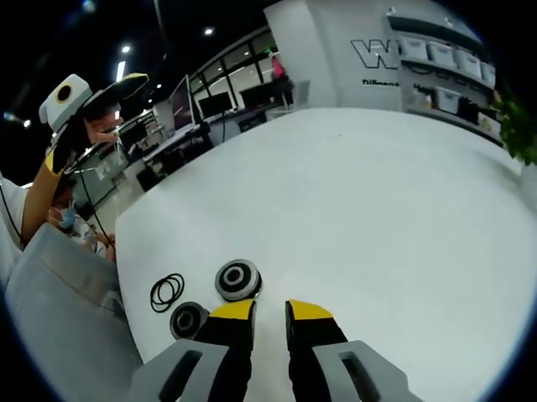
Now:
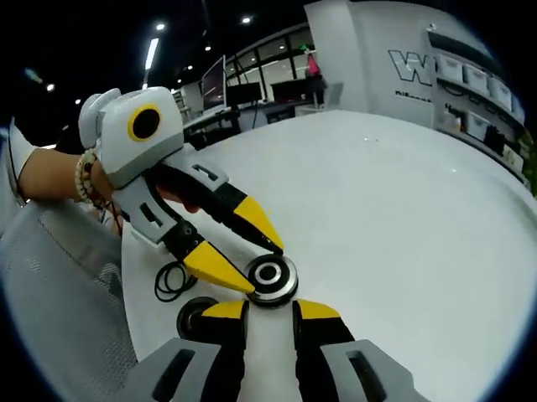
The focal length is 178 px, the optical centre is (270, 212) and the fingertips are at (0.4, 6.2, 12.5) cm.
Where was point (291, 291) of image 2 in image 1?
[254, 288]
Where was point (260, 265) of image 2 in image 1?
[228, 269]
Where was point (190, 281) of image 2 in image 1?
[178, 292]
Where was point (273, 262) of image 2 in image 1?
[237, 266]
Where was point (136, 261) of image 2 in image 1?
[131, 281]
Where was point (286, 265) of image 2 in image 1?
[248, 267]
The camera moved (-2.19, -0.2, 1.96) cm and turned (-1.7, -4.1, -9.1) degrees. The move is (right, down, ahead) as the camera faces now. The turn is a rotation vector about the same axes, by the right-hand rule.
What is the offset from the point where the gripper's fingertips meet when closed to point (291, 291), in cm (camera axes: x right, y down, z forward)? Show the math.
Same point in image 1: (254, 288)
Lens distortion: too large to triangulate
Depth ≈ 11.9 cm
Right of the camera ≈ 1.5 cm
Down from the camera ≈ 5.8 cm
Offset = (right, down, depth) - fingertips = (1.5, 5.8, 11.9) - (0.4, 6.2, 12.5) = (1.1, -0.4, -0.6) cm
If I closed now, would that point be between the fingertips? yes
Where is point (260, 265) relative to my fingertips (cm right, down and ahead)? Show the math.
Same point in image 1: (228, 269)
Lens distortion: too large to triangulate
Depth ≈ 13.4 cm
Right of the camera = (x - centre x) * depth / focal length = (260 - 270) * 13.4 / 178 = -0.8 cm
Down from the camera = (y - centre y) * depth / focal length = (265 - 212) * 13.4 / 178 = 4.0 cm
Offset = (right, down, depth) - fingertips = (-0.8, 4.0, 13.4) - (0.4, 6.2, 12.5) = (-1.2, -2.2, 0.9) cm
If I closed now, would that point be between the fingertips? no
